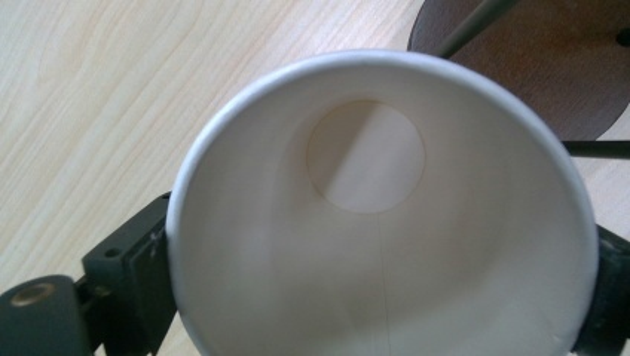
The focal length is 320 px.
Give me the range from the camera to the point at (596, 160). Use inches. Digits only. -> 6.5
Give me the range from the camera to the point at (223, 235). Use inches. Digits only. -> 3.5
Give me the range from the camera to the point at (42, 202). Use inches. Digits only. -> 7.6
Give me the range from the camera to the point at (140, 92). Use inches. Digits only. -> 7.2
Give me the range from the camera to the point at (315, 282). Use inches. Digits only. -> 4.5
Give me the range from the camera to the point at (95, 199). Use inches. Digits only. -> 7.5
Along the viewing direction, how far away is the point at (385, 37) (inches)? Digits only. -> 6.7
